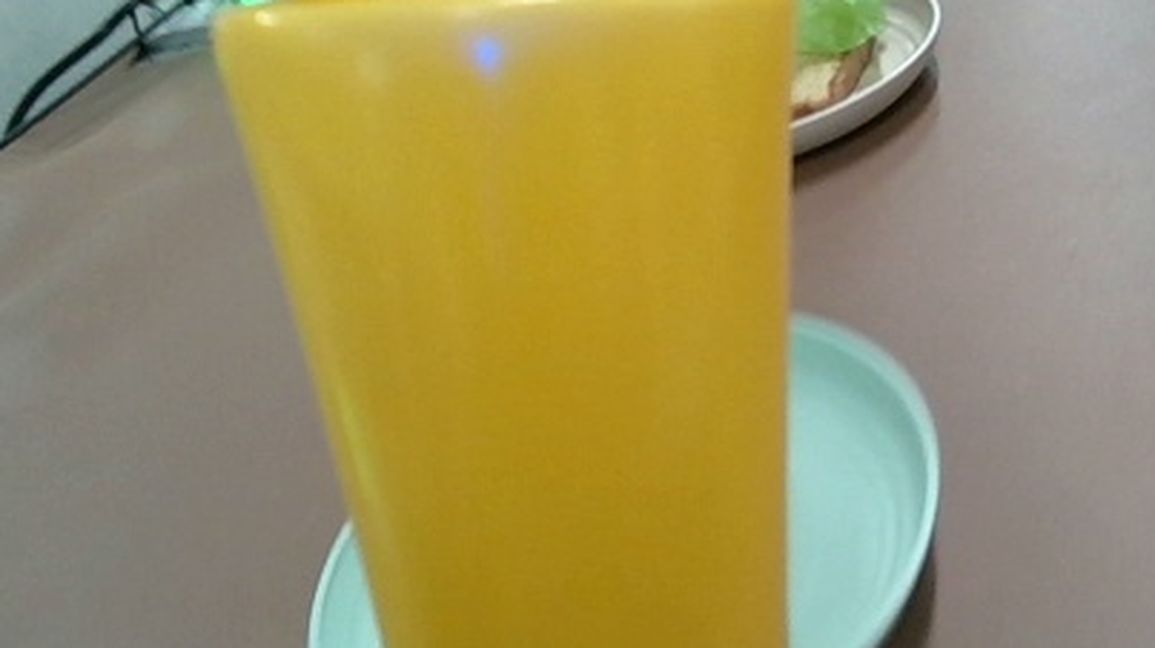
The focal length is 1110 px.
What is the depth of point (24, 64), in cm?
102.2
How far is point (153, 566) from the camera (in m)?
0.427
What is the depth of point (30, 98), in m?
1.002
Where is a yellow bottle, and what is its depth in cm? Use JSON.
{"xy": [514, 118], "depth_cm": 6.7}
